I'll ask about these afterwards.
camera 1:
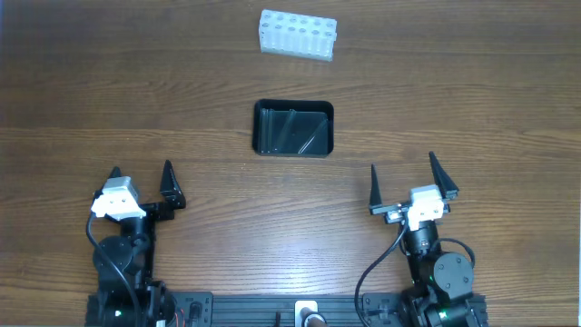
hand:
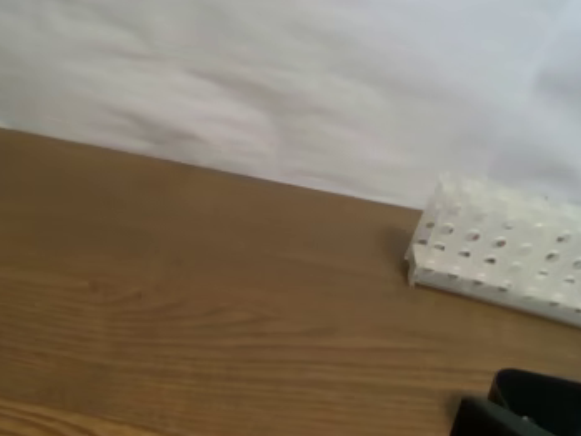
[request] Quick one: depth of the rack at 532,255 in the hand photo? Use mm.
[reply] about 501 mm
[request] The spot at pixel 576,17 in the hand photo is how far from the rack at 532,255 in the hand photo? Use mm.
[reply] about 262 mm
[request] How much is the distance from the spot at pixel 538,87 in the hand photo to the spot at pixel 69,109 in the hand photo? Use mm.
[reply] about 510 mm
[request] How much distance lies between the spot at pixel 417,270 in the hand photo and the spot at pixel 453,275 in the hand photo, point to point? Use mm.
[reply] about 31 mm
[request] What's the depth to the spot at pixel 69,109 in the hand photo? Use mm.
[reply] about 590 mm
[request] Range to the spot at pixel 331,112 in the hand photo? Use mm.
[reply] about 623 mm
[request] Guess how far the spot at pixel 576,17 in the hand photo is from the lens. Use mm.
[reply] about 600 mm
